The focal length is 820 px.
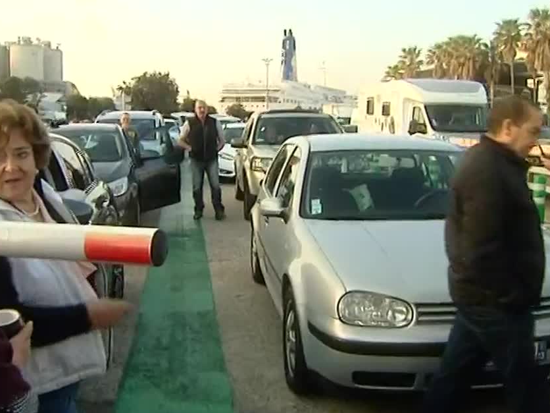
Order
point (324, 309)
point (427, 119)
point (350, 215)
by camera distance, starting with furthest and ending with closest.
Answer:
point (427, 119), point (350, 215), point (324, 309)

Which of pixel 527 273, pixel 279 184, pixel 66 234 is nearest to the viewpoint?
pixel 66 234

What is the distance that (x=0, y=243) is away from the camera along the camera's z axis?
2.35 meters

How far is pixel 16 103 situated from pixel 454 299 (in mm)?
1956

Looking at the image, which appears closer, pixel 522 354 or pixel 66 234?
pixel 66 234

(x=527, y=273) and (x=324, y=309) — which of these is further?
(x=324, y=309)

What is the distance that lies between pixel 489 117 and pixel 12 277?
7.02 ft

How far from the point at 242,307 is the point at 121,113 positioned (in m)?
12.5

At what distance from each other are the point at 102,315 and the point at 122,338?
12.6ft

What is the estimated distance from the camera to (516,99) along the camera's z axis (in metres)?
3.53

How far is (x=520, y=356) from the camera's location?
3347mm

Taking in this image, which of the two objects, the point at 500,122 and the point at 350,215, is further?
the point at 350,215

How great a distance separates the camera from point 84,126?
1167 cm

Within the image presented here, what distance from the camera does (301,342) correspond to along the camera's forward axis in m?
4.58

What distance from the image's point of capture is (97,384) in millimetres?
5120

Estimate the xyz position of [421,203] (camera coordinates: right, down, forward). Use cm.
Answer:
(98, -2, 547)

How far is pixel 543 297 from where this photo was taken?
422cm

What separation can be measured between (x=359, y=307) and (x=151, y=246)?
6.53ft

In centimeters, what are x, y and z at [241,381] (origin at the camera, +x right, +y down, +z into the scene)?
(-21, 109, 515)

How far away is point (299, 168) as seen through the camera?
5.97 meters

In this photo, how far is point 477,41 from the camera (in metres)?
65.1

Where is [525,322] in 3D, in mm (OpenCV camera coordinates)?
(1037, 480, 3370)

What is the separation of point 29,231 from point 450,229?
1.86 metres
